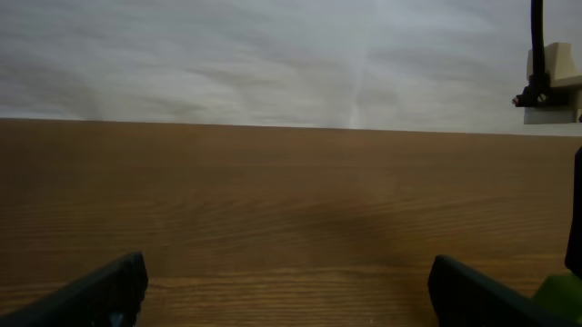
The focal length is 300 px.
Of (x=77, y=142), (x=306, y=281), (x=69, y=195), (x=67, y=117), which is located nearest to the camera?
(x=306, y=281)

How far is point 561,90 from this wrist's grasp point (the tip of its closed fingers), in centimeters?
22.2

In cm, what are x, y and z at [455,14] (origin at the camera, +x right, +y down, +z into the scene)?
(33.4, -29.2, 57.1)

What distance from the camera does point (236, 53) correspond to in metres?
0.55

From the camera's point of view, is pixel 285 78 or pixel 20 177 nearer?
pixel 20 177

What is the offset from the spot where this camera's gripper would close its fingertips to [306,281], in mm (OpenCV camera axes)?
(23, 84, 204)

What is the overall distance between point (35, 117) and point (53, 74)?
0.10 metres

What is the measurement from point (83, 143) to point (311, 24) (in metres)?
0.45

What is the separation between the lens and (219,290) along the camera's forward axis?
0.923 feet

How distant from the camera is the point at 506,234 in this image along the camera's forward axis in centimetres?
39.7

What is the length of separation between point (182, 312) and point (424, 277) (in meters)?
0.25

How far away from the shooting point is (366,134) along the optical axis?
2.137 ft

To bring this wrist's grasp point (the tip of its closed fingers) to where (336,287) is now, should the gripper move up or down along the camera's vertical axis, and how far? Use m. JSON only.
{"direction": "down", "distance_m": 0.089}

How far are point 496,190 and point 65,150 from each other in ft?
2.36

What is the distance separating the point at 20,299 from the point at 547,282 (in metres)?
0.43

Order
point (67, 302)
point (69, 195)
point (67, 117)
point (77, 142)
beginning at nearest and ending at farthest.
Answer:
1. point (67, 302)
2. point (69, 195)
3. point (77, 142)
4. point (67, 117)

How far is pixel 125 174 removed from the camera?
42.9 cm

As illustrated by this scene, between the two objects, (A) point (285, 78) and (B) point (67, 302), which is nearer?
(B) point (67, 302)

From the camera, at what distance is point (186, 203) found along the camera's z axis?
0.39 m

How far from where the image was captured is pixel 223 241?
33.6 cm

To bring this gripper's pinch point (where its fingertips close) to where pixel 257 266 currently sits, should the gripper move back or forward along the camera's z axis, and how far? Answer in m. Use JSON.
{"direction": "forward", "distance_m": 0.213}

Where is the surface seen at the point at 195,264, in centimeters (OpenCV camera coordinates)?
(-9.2, 10.4, 30.4)

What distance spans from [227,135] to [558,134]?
0.86m

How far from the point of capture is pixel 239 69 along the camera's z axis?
22.49 inches

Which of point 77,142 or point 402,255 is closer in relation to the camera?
point 402,255

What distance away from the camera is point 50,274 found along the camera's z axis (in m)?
0.28

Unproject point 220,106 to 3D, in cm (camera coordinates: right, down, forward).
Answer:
(-13.1, -11.8, 60.5)
